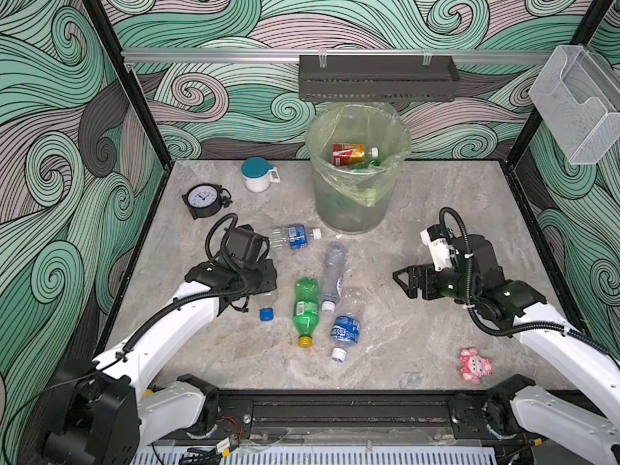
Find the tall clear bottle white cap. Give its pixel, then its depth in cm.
(337, 258), 98.3 cm
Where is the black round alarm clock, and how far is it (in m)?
(203, 200), 1.093 m
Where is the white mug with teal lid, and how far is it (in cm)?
(258, 174), 110.2 cm
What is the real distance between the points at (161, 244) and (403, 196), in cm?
72.8
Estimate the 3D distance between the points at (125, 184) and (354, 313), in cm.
72.8
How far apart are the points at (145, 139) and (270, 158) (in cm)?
39.7
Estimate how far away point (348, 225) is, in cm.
102.6
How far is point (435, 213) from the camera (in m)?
1.096
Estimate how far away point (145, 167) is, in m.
1.147
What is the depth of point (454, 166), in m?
1.224
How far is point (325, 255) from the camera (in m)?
0.996
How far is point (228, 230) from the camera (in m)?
0.671
